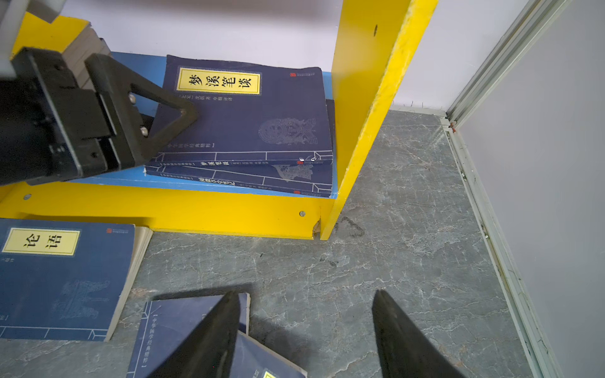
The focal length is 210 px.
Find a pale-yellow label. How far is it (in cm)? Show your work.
Position in the image: (196, 80)
Endpoints: (178, 78), (260, 84)
Apparent span = sqrt((260 - 178)**2 + (84 - 78)**2) = 82 px
Actual span ~ 9.4 cm
Distance from the camera = focal length * actual span / apparent span = 210 * 9.4 / 82 = 24.1 cm
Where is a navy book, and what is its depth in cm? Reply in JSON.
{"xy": [70, 265], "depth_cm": 28.0}
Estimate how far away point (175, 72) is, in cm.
24.7
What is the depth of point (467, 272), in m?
0.336
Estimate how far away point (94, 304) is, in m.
0.266
